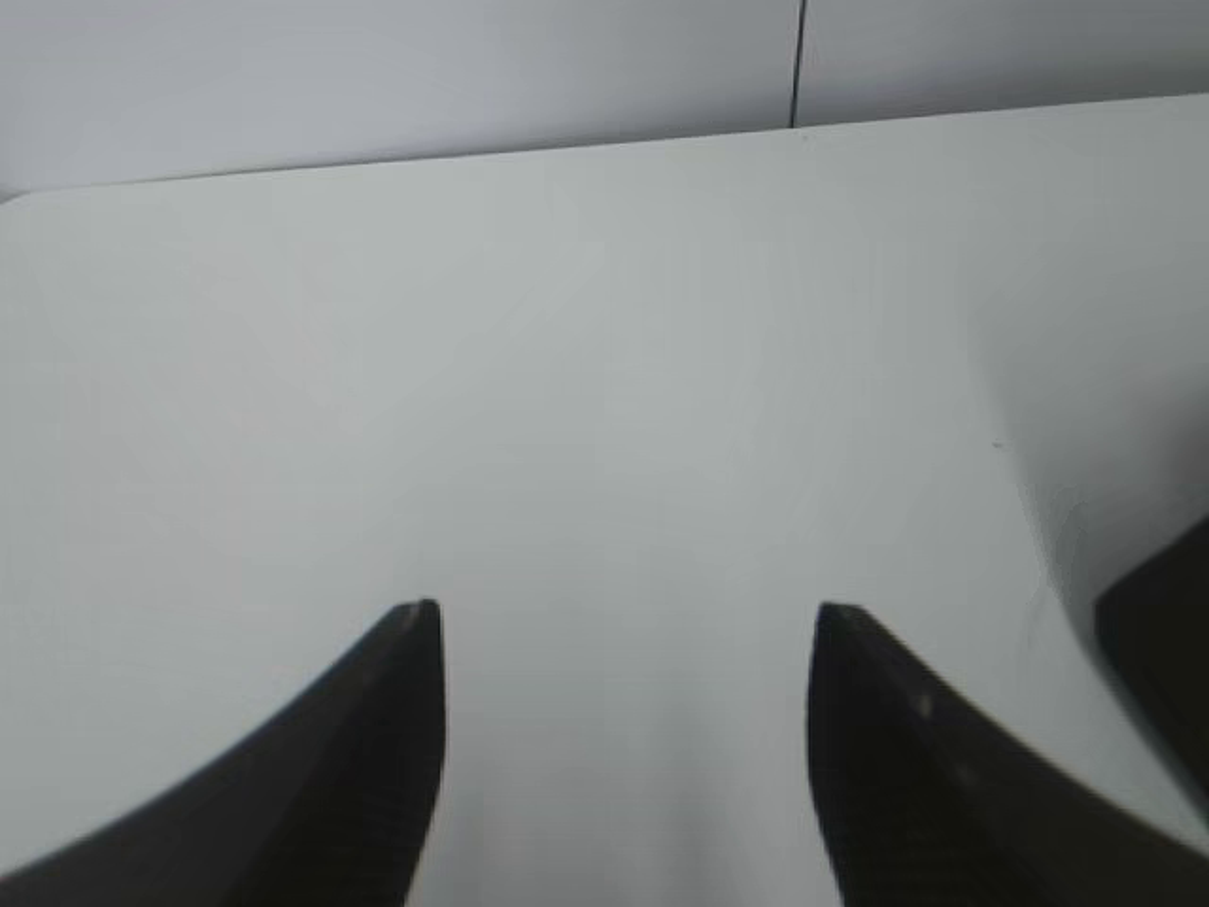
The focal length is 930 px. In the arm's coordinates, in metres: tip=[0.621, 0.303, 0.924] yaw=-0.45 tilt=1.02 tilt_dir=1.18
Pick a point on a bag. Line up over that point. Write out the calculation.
Bag: at (1162, 633)
Spot straight below the gripper: (670, 891)
Gap right in the picture ≈ 0.132 m
Gap up in the picture ≈ 0.059 m
Picture right, in the arm's axes = (cos(yaw), sin(yaw)) = (cos(-0.45), sin(-0.45)) = (0.900, -0.435)
Picture up, in the arm's axes = (-sin(yaw), cos(yaw)) = (0.435, 0.900)
Move = gap right * picture right + gap up * picture up = 0.132 * (0.900, -0.435) + 0.059 * (0.435, 0.900) = (0.144, -0.004) m
Target = tip + move = (0.621, 0.303) + (0.144, -0.004) = (0.765, 0.299) m
Length of the move = sqrt(0.144^2 + (-0.004)^2) = 0.144 m
Lined up already (within 0.02 m)? 0.144 >= 0.02, so no
